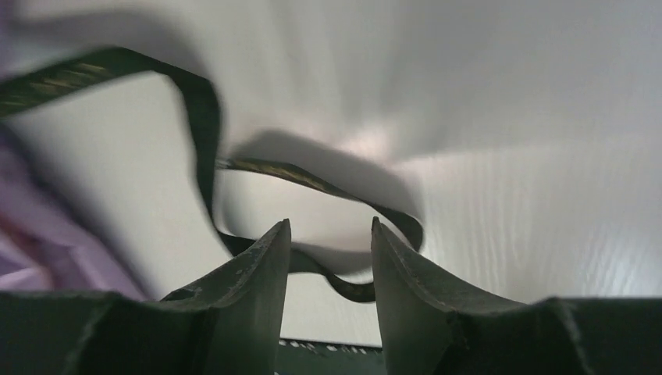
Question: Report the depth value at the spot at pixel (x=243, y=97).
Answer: The spot at pixel (x=243, y=97) sits about 16.5 centimetres away.

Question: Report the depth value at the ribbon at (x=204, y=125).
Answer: The ribbon at (x=204, y=125) sits about 17.8 centimetres away.

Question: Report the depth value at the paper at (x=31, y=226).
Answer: The paper at (x=31, y=226) sits about 20.0 centimetres away.

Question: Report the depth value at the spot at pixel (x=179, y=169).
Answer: The spot at pixel (x=179, y=169) sits about 20.4 centimetres away.

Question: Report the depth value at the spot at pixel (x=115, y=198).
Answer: The spot at pixel (x=115, y=198) sits about 23.5 centimetres away.

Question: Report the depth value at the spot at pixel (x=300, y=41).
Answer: The spot at pixel (x=300, y=41) sits about 14.3 centimetres away.

